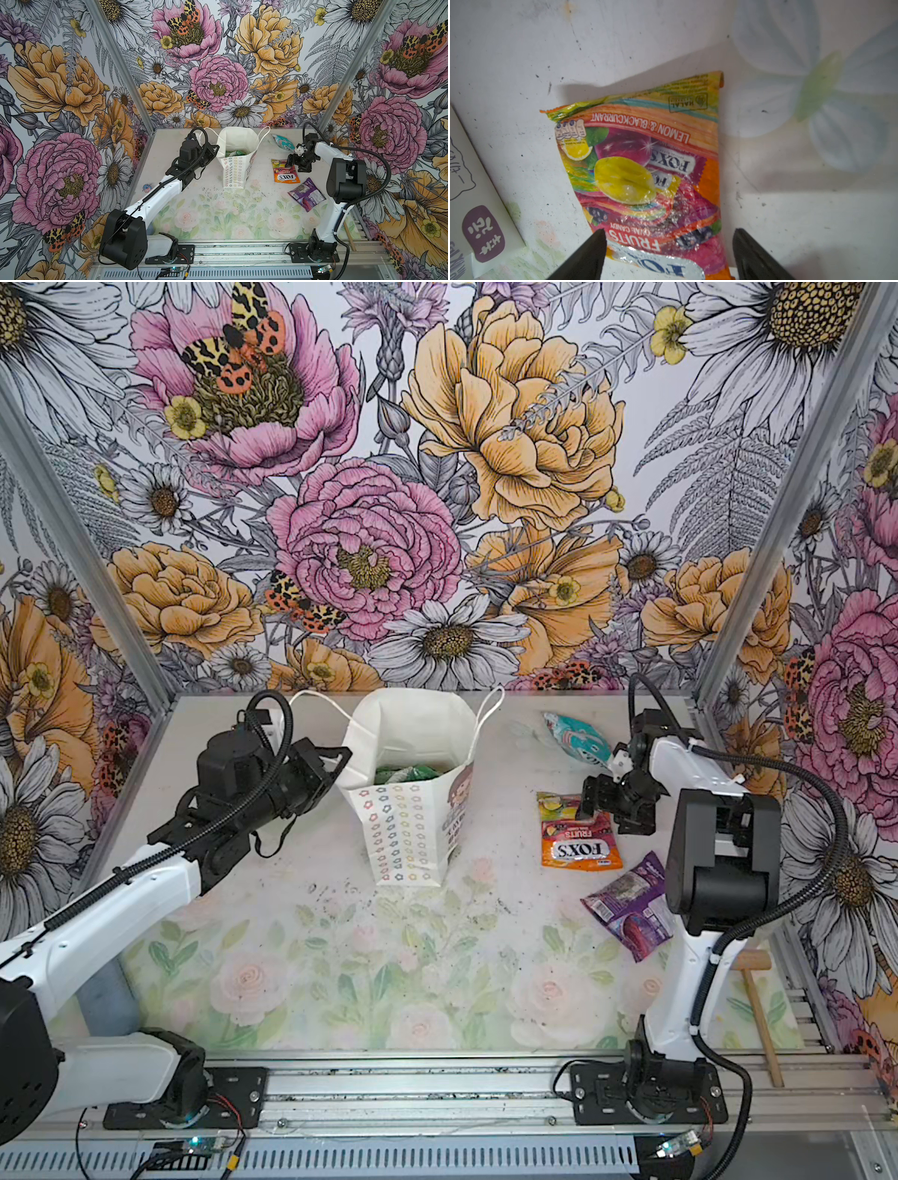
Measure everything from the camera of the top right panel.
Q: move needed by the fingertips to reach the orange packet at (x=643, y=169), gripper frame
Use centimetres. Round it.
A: left 1, up 3, forward 2
